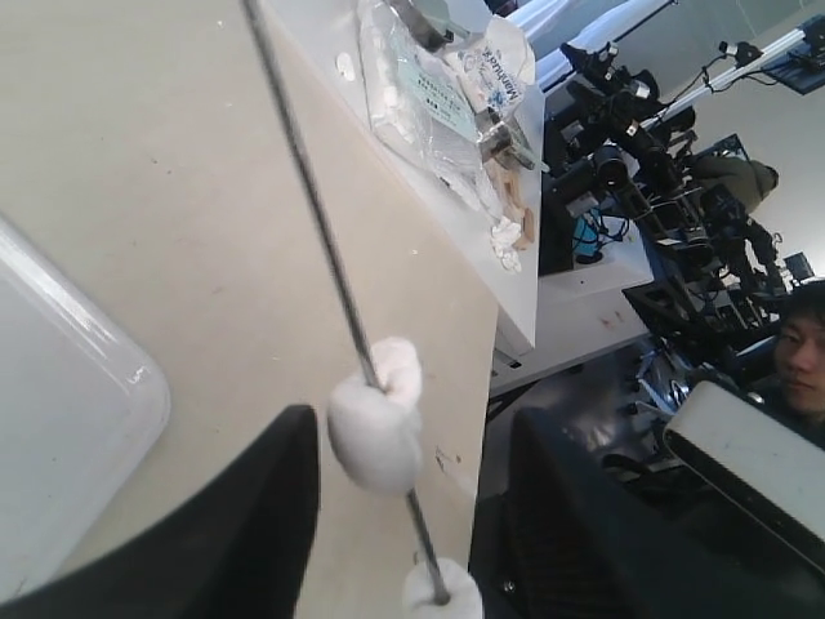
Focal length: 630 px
[request] How far are the fingers' ends from the white tray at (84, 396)? In inches, please. Digits only.
[reply] 10.0
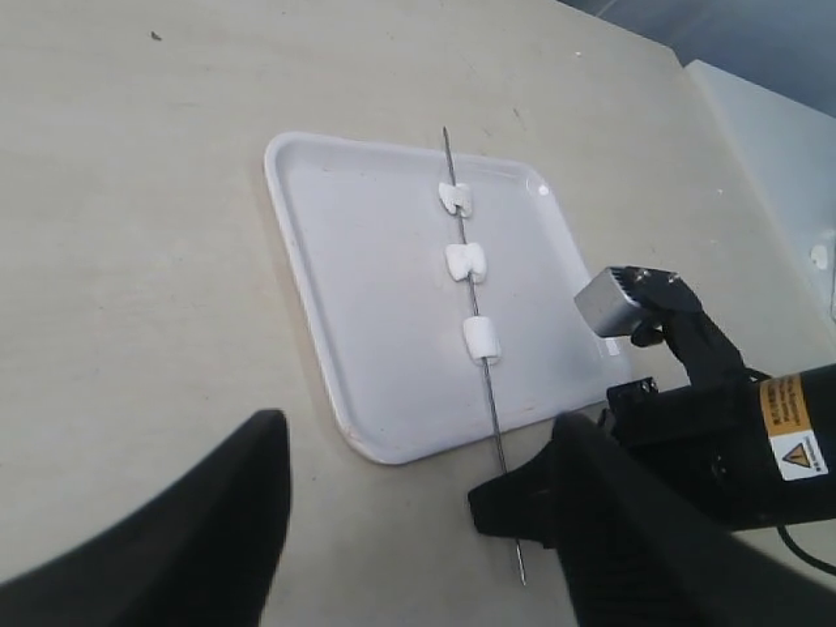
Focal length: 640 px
[request] How far are the fingers' ends from the white tray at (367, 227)? In inches, please. Digits only.
[reply] 10.8
